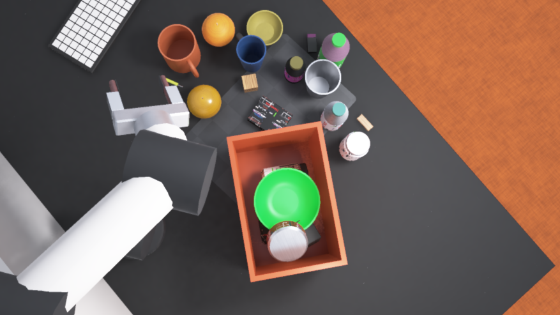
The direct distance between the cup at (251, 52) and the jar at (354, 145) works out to 1 ft.
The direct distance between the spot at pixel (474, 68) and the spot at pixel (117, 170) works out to 5 ft.
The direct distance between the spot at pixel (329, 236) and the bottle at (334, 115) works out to 1 ft.
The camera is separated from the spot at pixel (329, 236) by 4 ft.
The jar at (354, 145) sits 4 ft from the camera.
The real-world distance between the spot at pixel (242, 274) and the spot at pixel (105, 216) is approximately 2 ft.
